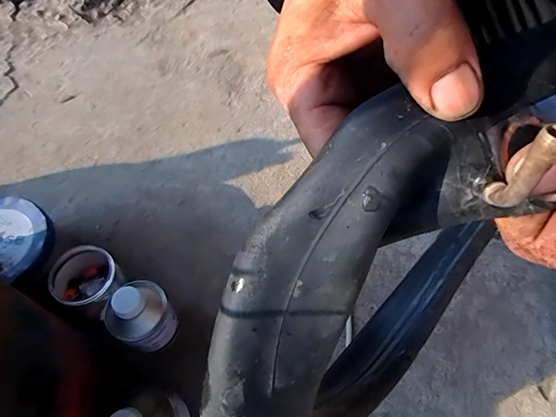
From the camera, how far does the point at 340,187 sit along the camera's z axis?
5.25 inches

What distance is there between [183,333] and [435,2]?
1.486 ft

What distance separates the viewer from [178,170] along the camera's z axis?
607mm

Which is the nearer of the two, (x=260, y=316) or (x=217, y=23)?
(x=260, y=316)

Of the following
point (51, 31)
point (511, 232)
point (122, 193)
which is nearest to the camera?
point (511, 232)

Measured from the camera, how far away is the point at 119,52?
0.736 m

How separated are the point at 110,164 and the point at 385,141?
22.24 inches

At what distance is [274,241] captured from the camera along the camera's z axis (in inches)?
5.67

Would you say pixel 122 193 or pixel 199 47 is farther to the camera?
pixel 199 47

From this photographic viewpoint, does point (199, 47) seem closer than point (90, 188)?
No

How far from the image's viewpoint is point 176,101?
0.678m

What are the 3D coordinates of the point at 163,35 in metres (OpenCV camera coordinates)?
(-0.227, -0.343, 0.764)

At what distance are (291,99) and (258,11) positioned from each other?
2.448 feet

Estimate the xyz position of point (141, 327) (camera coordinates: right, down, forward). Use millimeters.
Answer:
(-147, 128, 414)

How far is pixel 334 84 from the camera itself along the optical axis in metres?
0.156

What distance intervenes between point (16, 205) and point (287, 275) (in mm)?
449

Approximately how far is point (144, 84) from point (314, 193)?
649 mm

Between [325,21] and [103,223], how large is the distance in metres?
0.496

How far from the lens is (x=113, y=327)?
41.6cm

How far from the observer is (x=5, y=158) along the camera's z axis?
0.607 m

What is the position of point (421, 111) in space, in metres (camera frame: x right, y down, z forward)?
(0.050, -0.034, 0.134)

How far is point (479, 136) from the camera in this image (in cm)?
13.1

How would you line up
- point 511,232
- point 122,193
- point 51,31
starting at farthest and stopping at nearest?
point 51,31 > point 122,193 > point 511,232
